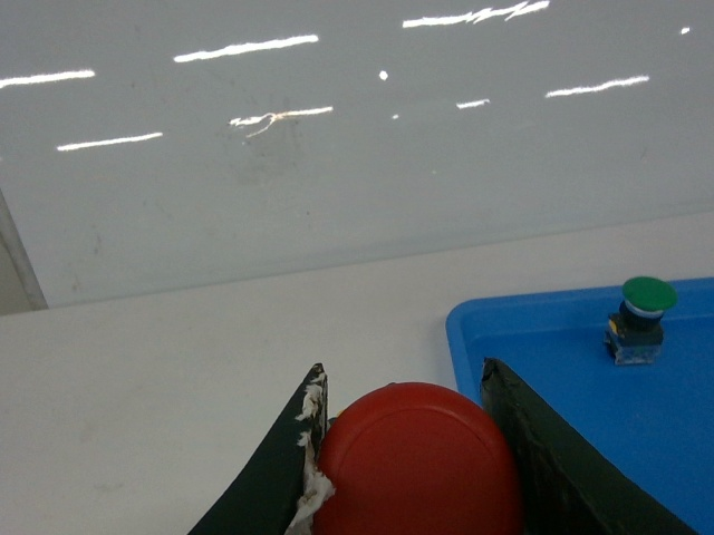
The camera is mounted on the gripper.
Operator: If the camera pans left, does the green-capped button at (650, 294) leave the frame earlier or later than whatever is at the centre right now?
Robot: earlier
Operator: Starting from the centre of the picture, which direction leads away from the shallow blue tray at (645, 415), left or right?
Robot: left
